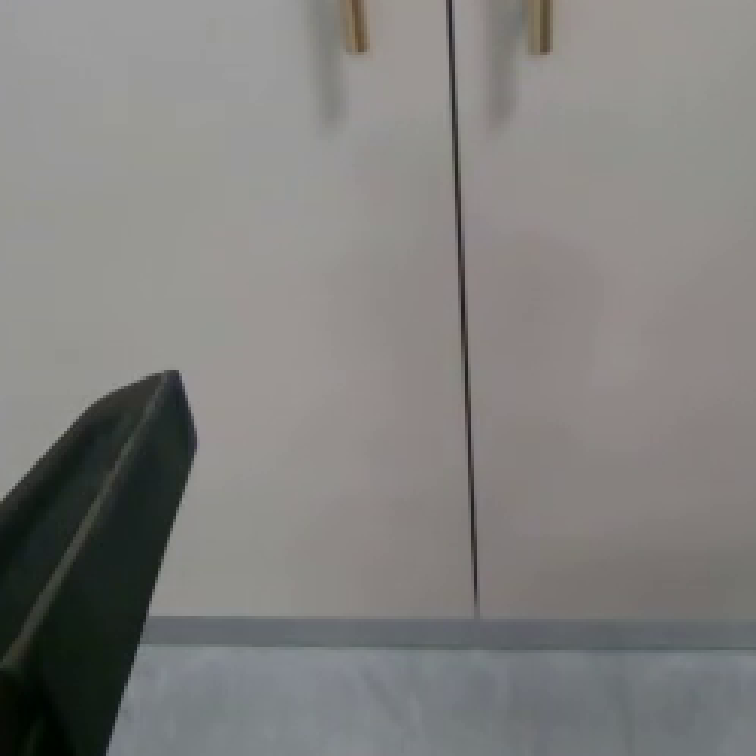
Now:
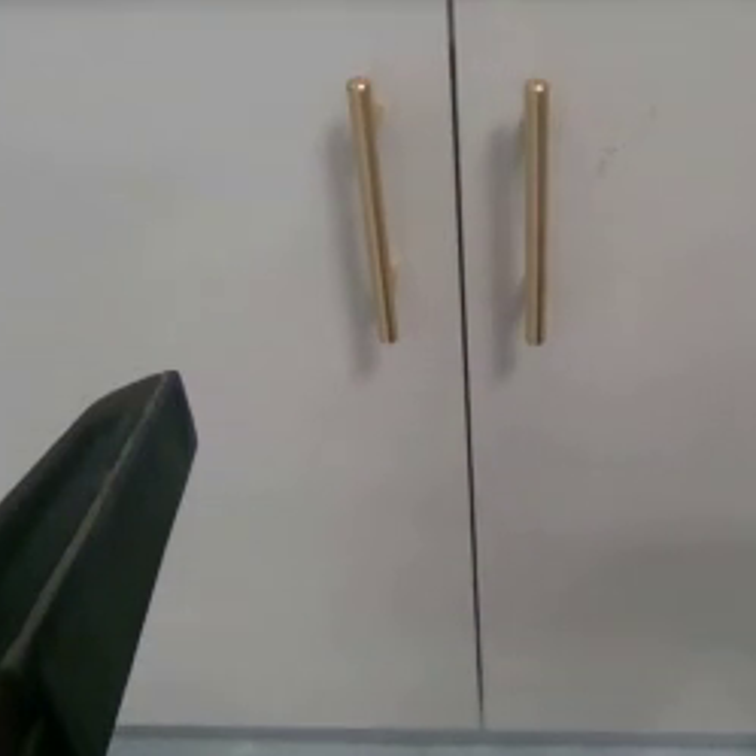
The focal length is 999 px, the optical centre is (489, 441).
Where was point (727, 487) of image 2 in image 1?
out of view
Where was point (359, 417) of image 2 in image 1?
[327, 185]
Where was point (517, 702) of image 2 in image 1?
[517, 584]
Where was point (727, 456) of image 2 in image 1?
out of view
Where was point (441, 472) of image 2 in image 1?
[427, 264]
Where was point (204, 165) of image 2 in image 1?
out of view
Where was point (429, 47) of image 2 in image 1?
out of view
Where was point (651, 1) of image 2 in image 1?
out of view
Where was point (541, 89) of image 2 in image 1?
out of view
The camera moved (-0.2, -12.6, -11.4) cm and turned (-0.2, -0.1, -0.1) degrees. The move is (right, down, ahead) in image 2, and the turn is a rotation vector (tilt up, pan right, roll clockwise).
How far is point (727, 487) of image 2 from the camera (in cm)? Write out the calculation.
Match in image 1: out of view, so can't triangulate
Estimated depth ~ 70.1 cm
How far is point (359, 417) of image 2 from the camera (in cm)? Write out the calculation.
Match in image 1: (327, 185)
Lens distortion: small
Corrected for the turn = (327, 185) rotated by (0.2, 0.1, 0.1) degrees = (329, 181)
Shift in y = 181 - 417 = -236 px
Pixels from centre = 181 - 441 = -260 px
Depth = (focal length * move down - pixels from centre * move ahead) / shift = (999 * (-12.6) - (-260) * (-11.4)) / (-236) = (-12587.4 - 2964) / (-236) = -15551.4 / (-236) = 65.9 cm
